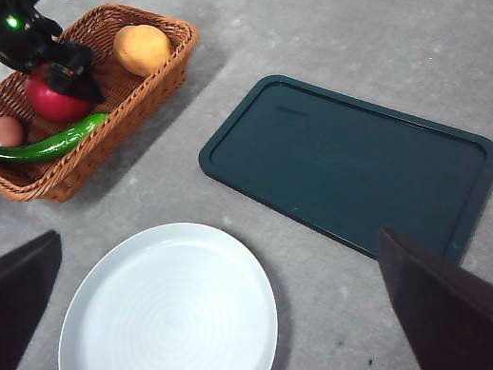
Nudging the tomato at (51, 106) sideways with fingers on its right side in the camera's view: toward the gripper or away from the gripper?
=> Away from the gripper.
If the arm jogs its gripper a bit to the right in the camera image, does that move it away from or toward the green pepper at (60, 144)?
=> Away from.
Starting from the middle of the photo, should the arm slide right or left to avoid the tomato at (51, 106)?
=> Right.
